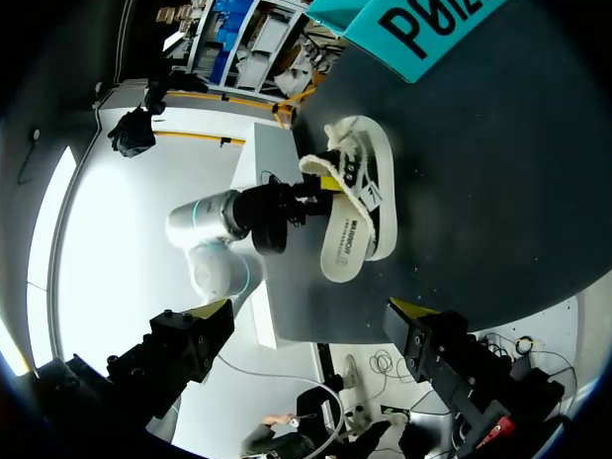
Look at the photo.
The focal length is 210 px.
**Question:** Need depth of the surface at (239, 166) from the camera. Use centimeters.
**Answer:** 76.9

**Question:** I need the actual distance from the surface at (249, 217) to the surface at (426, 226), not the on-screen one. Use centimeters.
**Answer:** 26.9

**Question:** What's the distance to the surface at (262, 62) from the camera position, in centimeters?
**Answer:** 160.3

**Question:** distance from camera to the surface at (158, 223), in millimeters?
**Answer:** 1388

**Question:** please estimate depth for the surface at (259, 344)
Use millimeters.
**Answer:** 1443

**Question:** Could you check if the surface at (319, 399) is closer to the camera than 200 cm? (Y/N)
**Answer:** Y

